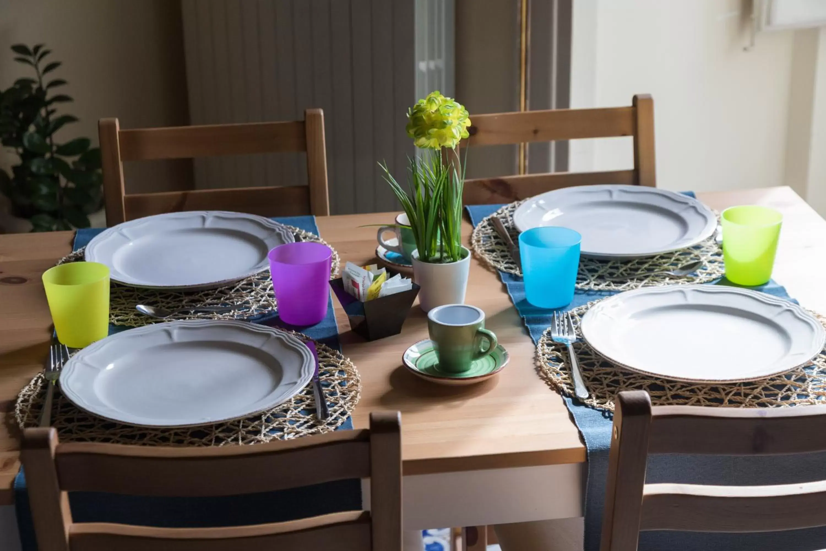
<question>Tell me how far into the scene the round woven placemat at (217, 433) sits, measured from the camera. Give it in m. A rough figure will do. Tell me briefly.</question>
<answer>Somewhere near 1.5 m.</answer>
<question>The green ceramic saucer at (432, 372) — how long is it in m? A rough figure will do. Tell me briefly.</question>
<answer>It comes to about 0.1 m.</answer>
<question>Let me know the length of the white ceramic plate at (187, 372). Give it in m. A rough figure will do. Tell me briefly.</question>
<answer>I'd say 0.3 m.</answer>
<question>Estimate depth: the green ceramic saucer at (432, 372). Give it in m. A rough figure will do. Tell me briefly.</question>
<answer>Estimated at 1.6 m.</answer>
